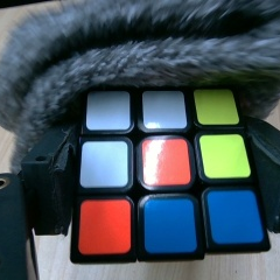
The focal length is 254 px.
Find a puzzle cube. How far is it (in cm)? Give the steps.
Location: (166, 175)
Opposite edges: (80, 176), (254, 172)
Apparent size = √((254 - 80)² + (176 - 172)²) = 174 px
Physical size ≈ 5.7 cm
Distance = focal length · physical size / apparent size = 254 · 5.7 / 174 = 8.3 cm
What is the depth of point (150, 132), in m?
0.09
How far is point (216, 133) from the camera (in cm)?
9.0
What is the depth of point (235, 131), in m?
0.09
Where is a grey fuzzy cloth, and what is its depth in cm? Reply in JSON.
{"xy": [152, 52], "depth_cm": 9.7}
